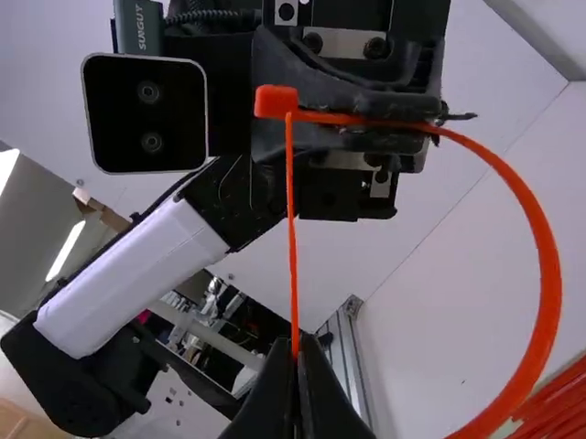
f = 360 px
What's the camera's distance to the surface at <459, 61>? 67.5 centimetres
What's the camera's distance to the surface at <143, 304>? 29.1 centimetres
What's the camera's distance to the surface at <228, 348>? 120.1 centimetres
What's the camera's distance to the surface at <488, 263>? 59.2 centimetres
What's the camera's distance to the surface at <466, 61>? 67.5 centimetres
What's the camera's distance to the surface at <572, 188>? 53.5 centimetres
